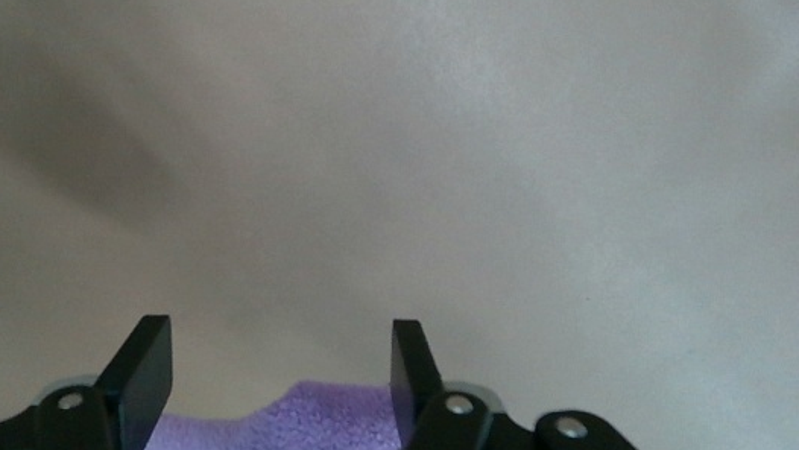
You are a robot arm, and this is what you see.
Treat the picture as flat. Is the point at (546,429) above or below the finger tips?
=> The point at (546,429) appears below the finger tips in the picture.
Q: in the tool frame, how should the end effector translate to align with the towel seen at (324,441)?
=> 0.012 metres to the right and 0.027 metres down.
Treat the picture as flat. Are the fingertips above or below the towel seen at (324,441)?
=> In the picture, the fingertips are above the towel seen at (324,441).
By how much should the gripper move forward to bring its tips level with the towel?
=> I'd say 0.008 metres.
